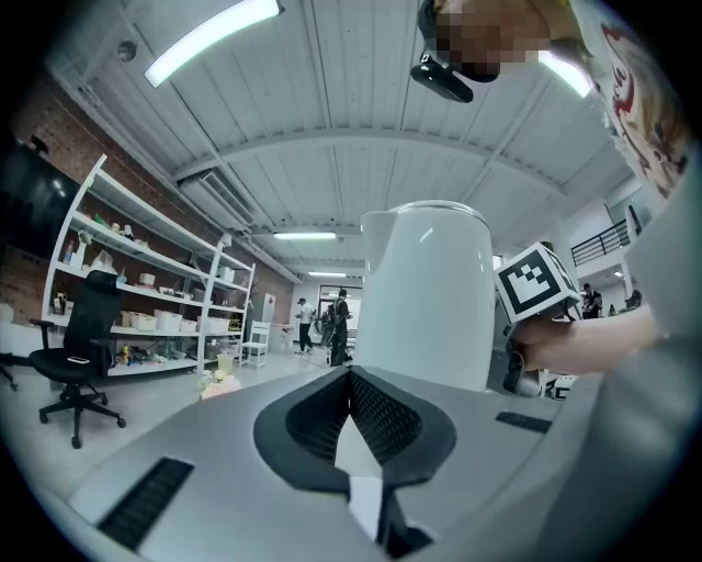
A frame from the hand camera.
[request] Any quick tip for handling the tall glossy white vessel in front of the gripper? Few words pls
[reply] Keep it upright, grip gently
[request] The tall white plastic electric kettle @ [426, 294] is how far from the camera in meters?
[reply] 0.13
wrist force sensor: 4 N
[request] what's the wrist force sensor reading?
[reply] The wrist force sensor reads 4 N.
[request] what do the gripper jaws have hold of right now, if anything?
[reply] There's a thin, pointed white piece between the jaws, but I can't tell if it's an object they're holding or part of the gripper.
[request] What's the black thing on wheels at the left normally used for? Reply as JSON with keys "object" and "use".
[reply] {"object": "office chair", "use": "sitting at a desk"}
